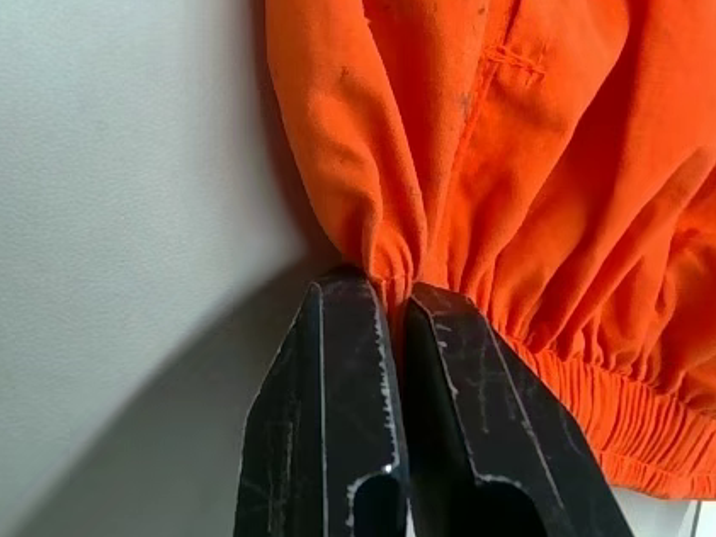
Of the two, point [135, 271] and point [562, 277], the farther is point [562, 277].
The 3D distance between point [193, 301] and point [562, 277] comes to 6.1 centimetres.
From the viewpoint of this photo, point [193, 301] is 9.0 centimetres away.
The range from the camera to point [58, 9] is 7.2 centimetres.
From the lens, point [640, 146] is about 10.7 centimetres away.
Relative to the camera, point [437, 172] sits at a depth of 9.1 centimetres.
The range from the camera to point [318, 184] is 8.4 centimetres.
